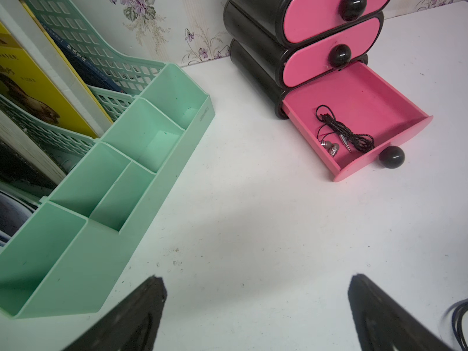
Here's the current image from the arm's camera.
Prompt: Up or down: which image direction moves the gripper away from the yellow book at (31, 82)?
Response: down

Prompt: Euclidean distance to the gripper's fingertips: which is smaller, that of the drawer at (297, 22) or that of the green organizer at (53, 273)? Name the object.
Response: green organizer

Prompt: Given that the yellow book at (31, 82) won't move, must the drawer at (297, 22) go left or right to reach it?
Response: left

